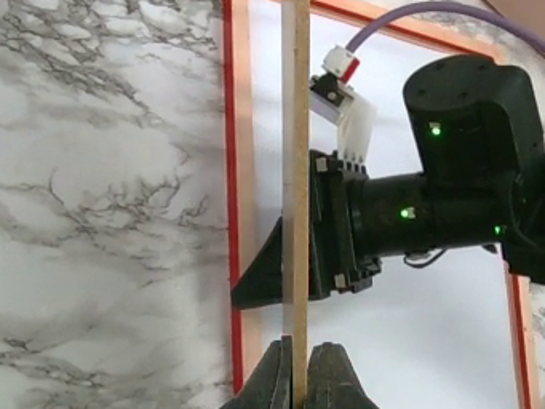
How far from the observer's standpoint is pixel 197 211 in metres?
0.512

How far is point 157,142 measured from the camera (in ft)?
1.680

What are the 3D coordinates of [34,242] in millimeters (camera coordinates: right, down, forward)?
(-163, 27, 450)

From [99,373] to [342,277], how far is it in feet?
0.606

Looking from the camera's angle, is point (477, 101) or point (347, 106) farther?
point (347, 106)

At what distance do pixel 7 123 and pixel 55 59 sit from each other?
6.3cm

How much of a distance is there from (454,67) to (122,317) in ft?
0.938

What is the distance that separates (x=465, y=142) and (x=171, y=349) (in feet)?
0.865

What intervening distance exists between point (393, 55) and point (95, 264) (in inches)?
14.68

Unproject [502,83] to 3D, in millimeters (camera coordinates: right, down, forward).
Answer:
(125, -66, 339)

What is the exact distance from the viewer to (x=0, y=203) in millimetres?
448

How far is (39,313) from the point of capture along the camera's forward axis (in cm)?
43.8

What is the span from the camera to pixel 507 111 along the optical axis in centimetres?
33.2

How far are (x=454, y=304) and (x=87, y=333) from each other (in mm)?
353

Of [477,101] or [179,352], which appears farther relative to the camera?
[179,352]

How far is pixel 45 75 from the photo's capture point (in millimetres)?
486

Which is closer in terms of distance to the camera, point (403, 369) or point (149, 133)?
point (149, 133)

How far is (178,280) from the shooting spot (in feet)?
1.603

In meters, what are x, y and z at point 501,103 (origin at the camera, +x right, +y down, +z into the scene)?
(0.122, -0.054, 0.331)

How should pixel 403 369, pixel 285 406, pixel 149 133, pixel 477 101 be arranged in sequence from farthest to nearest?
1. pixel 403 369
2. pixel 149 133
3. pixel 477 101
4. pixel 285 406

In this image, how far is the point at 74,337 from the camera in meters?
0.444

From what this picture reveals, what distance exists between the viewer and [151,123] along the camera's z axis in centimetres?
51.4

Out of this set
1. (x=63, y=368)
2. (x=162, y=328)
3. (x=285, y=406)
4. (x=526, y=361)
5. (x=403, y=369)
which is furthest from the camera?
(x=526, y=361)
